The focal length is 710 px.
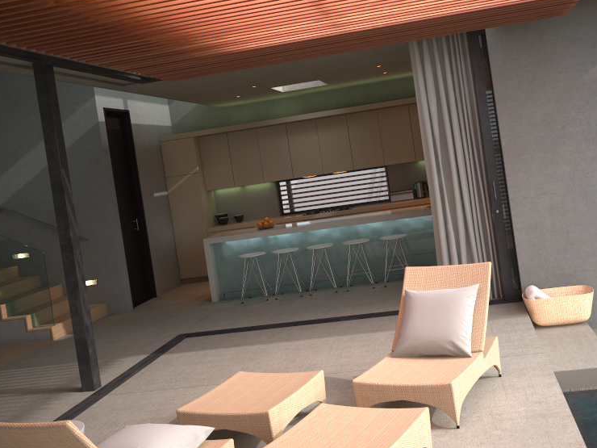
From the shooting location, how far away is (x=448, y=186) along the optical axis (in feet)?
25.4

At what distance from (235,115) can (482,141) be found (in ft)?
19.7

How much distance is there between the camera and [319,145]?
1198 centimetres

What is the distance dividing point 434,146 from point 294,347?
2638 mm

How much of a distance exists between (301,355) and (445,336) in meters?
2.05

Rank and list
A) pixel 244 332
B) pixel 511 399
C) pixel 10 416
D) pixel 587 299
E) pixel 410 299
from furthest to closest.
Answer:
pixel 244 332, pixel 587 299, pixel 10 416, pixel 410 299, pixel 511 399

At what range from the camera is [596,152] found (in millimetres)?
6903

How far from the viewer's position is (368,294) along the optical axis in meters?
9.03

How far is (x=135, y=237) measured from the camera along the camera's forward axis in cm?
1137

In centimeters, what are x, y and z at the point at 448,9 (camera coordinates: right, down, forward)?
(117, -168, 544)

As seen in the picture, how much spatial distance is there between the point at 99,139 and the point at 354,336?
5250mm

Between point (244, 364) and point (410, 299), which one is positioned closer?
point (410, 299)

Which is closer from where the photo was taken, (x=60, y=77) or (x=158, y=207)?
(x=60, y=77)

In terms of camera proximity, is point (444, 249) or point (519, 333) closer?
point (519, 333)

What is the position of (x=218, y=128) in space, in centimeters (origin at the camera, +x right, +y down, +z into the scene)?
(-135, -161, 1209)

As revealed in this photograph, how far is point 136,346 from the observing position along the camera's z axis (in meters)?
8.13

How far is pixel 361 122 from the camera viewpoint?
11.8 m

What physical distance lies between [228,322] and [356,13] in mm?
4601

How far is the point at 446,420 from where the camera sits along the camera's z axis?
4.56 m

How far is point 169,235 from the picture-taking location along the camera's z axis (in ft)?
40.2

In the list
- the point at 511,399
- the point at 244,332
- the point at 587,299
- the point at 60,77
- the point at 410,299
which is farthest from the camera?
the point at 244,332

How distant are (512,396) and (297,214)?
799 centimetres

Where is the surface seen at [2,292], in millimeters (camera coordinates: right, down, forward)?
(-3759, 862, 9430)
